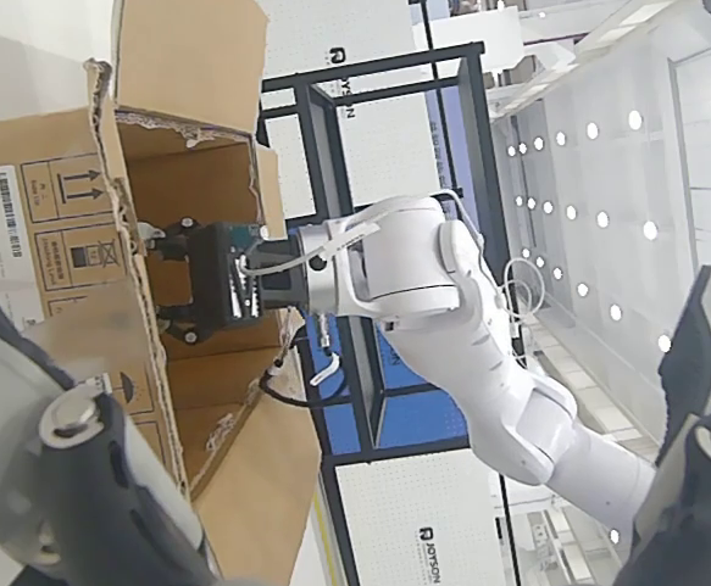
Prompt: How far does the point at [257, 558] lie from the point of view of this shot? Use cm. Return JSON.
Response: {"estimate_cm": 42.5}

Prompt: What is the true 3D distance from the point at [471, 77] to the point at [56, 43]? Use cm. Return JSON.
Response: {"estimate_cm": 73.6}

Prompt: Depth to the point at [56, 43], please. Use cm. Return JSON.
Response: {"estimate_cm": 55.5}

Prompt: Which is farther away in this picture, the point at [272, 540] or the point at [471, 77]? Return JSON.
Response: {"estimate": "point at [471, 77]"}

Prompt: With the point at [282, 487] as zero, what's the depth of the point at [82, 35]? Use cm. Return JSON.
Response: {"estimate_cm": 8.9}

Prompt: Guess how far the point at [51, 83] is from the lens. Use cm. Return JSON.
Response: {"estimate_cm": 54.6}

